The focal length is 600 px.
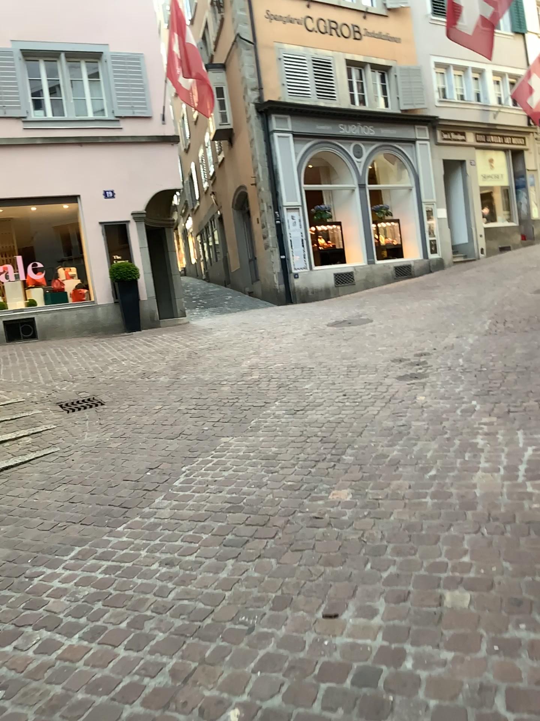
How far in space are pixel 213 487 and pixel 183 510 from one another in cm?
31

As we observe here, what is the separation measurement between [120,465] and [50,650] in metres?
2.00

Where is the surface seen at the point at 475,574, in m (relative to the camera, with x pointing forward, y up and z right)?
(2.17, -0.80, 0.75)

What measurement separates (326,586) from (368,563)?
213mm

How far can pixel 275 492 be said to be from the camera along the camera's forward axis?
10.7ft

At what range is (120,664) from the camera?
79.4 inches

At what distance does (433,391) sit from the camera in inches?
192

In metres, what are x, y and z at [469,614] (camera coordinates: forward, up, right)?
(1.96, -0.85, 0.66)

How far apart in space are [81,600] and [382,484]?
156 centimetres

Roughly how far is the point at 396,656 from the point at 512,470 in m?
1.51

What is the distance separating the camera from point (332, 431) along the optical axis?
13.9 ft

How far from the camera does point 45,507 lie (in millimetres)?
3508

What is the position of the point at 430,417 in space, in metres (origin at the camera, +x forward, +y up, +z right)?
(4.20, -0.45, 1.13)

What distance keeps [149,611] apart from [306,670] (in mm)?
753

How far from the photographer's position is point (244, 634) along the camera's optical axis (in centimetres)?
206

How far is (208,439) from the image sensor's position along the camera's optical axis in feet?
14.6

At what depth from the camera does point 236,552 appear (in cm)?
267

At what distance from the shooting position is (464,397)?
457 cm
